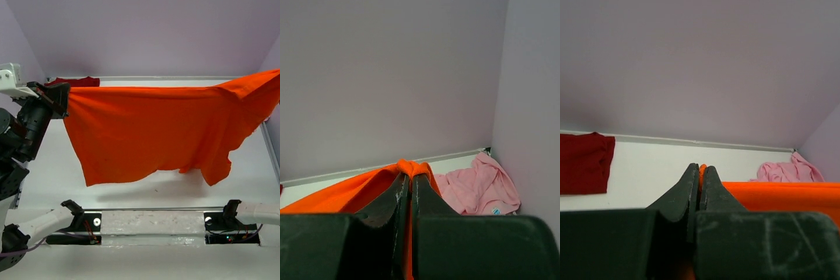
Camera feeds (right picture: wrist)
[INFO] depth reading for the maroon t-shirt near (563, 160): 0.657 meters
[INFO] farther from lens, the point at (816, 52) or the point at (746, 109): The point at (746, 109)
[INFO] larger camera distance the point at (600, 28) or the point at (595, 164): The point at (595, 164)
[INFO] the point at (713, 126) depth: 0.902 meters
